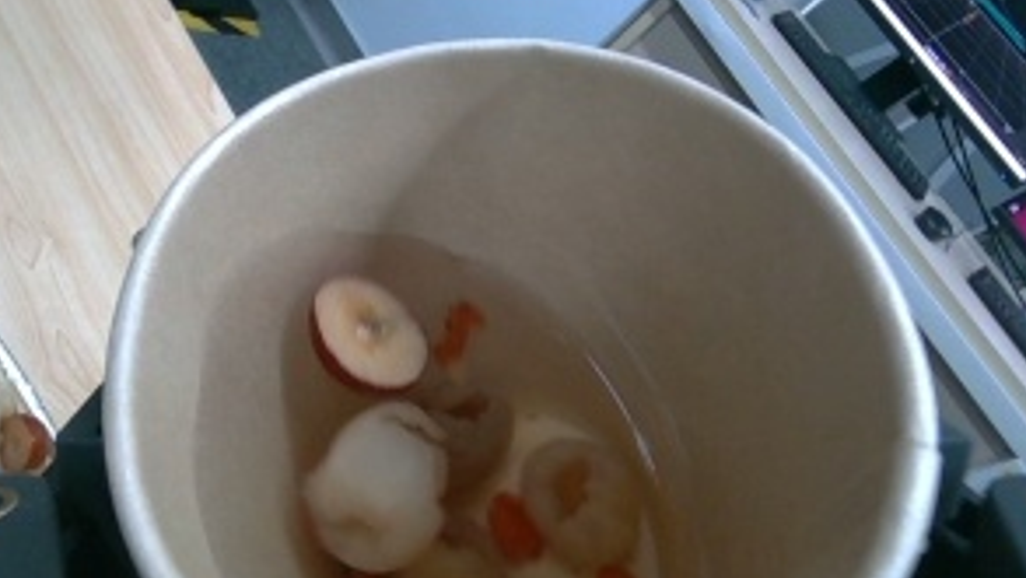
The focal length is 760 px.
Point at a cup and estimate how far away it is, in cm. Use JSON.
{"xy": [523, 390], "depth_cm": 12.3}
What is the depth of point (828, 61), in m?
1.484
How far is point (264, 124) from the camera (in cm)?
8.7
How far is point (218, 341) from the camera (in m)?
0.091
